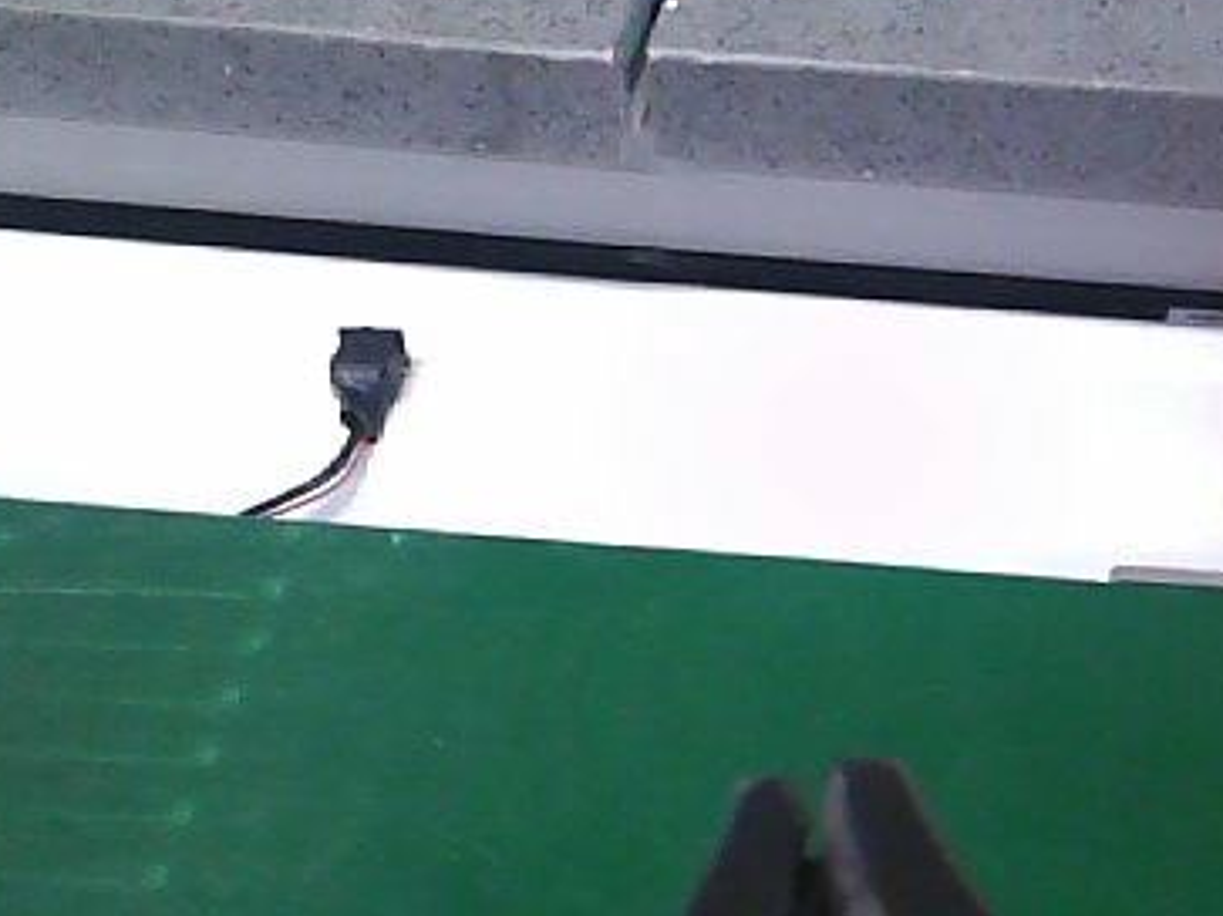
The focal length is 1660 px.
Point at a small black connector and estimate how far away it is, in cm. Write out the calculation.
Location: (368, 362)
Opposite edges: (370, 328), (370, 439)
Apparent size = 439 - 328 = 111 px
Physical size: about 3.6 cm
Depth = focal length * physical size / apparent size = 1660 * 3.6 / 111 = 53.8 cm
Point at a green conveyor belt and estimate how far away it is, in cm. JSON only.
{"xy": [176, 826], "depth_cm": 34.2}
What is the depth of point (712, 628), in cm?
37.5
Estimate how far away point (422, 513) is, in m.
0.494
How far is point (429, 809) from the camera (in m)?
0.344
